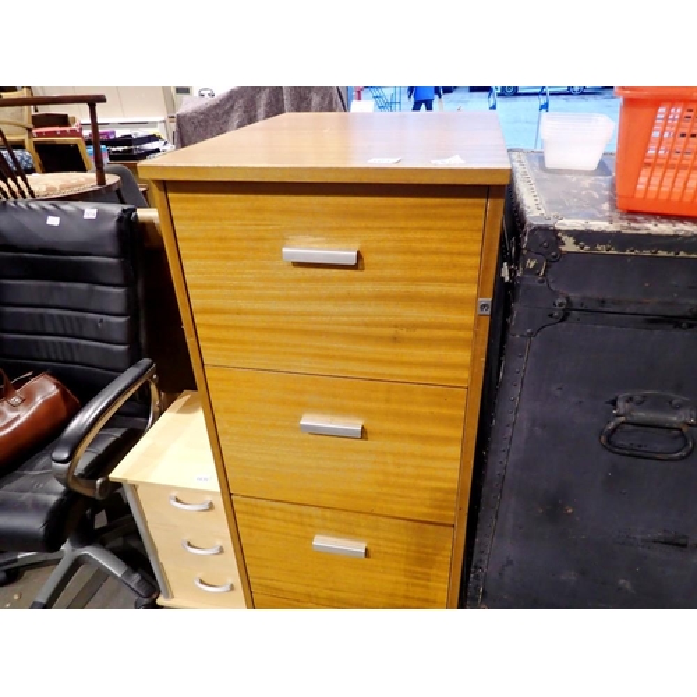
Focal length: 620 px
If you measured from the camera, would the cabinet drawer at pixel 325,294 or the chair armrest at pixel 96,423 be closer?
Should be the cabinet drawer.
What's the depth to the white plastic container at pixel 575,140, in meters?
Maybe 1.005 meters.
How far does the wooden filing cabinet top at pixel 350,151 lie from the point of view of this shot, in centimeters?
85.5 centimeters from the camera.
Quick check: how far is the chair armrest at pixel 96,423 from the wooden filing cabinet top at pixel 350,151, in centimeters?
Around 69.5 centimeters.
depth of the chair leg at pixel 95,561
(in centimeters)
About 140.6 centimeters from the camera.
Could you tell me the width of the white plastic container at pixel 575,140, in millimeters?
Just about 115 millimeters.
